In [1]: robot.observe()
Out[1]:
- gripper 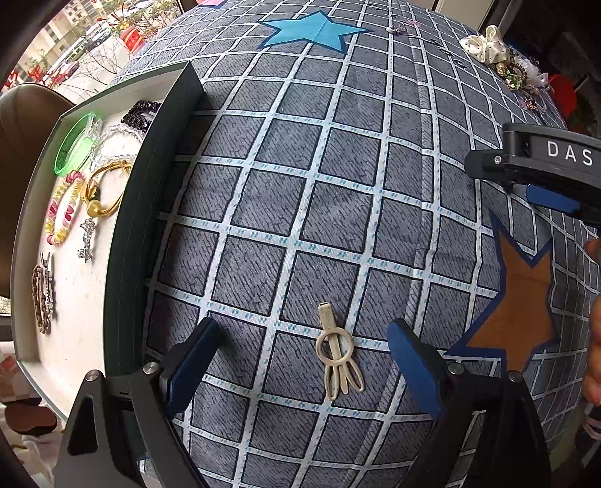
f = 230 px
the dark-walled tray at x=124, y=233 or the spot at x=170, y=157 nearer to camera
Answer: the dark-walled tray at x=124, y=233
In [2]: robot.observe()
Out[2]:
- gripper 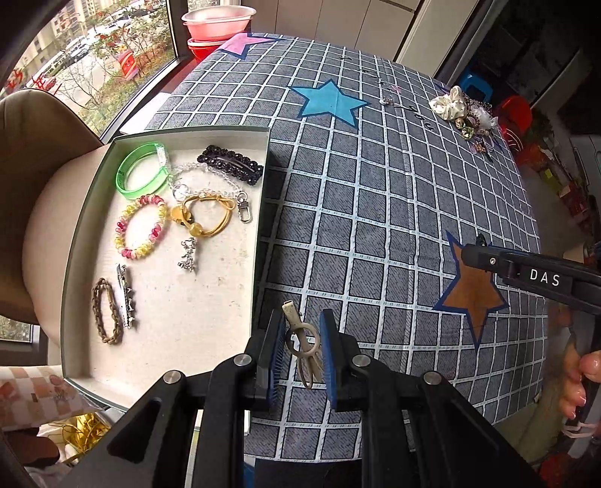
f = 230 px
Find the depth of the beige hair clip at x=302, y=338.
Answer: 127 mm
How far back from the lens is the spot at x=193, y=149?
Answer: 236 mm
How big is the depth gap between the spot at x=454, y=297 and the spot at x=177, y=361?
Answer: 60 mm
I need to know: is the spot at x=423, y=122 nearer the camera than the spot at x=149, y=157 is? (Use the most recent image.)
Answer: no
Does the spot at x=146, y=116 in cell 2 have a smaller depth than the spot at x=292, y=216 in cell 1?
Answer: no
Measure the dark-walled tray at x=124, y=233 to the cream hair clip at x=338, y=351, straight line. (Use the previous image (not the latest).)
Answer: 131 mm
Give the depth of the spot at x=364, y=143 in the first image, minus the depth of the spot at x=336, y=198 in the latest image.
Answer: -113 mm
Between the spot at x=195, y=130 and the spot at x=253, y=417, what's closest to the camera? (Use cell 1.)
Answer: the spot at x=253, y=417
